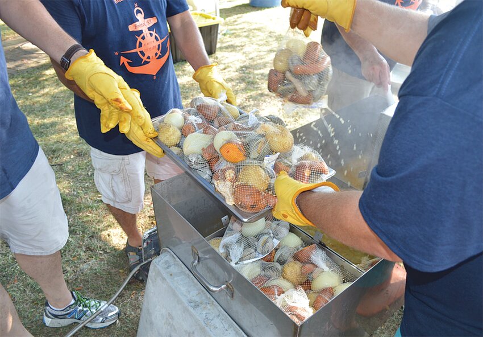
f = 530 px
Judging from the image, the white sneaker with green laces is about 0.27 metres long.
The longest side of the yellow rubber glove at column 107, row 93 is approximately 0.31 metres.
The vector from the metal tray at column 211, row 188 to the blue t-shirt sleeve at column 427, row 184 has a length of 0.64 metres.
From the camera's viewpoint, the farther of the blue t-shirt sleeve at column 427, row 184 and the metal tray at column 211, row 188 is the metal tray.
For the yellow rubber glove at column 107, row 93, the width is 0.11 metres.
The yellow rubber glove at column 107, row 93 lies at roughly 1.52 metres from the camera.
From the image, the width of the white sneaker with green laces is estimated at 0.10 metres.
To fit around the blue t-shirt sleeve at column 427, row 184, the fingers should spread 0.20 metres.
